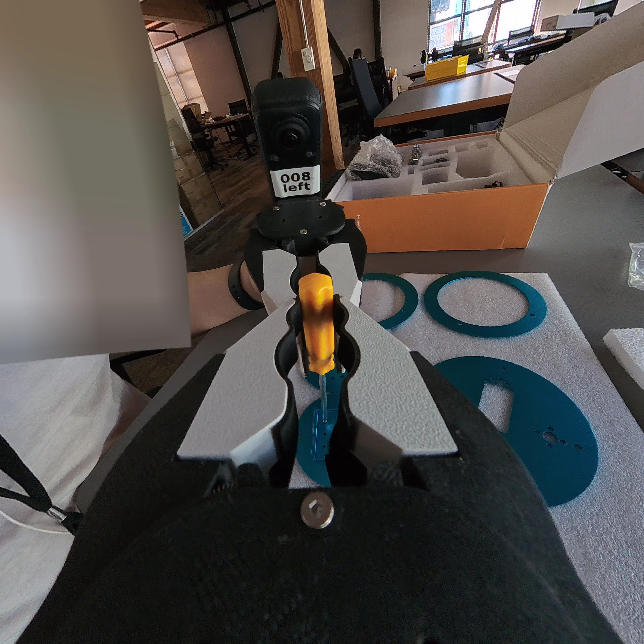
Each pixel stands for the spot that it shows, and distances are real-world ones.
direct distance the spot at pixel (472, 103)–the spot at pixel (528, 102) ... 77 cm
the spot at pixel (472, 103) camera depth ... 108 cm
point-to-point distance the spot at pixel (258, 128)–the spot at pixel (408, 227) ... 28 cm
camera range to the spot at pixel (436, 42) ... 484 cm
